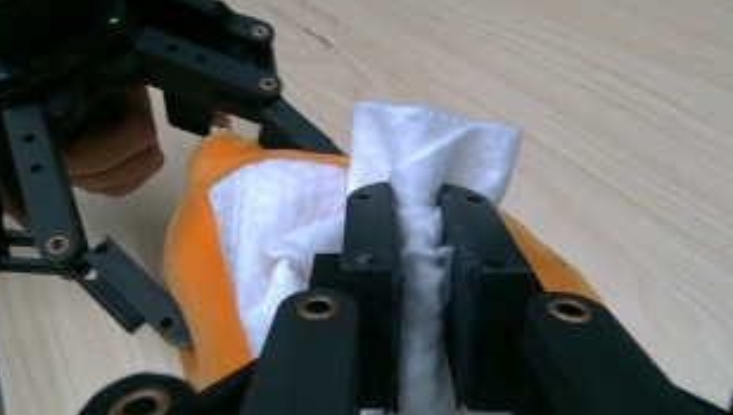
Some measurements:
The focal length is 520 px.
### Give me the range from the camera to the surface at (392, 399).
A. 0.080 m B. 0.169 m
A. 0.080 m

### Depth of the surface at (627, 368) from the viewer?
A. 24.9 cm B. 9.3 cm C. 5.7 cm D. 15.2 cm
C. 5.7 cm

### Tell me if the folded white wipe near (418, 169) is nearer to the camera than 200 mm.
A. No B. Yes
B. Yes

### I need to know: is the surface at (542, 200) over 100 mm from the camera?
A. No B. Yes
B. Yes

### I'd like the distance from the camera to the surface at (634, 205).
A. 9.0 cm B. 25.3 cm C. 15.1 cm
B. 25.3 cm

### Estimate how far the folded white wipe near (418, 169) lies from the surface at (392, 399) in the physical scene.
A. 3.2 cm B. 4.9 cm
B. 4.9 cm

